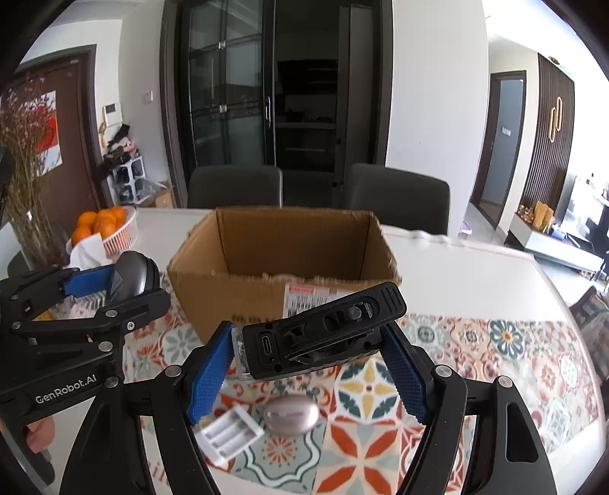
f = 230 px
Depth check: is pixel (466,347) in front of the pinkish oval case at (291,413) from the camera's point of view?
No.

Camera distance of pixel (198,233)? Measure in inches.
11.1

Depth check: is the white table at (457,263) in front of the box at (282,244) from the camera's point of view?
No.

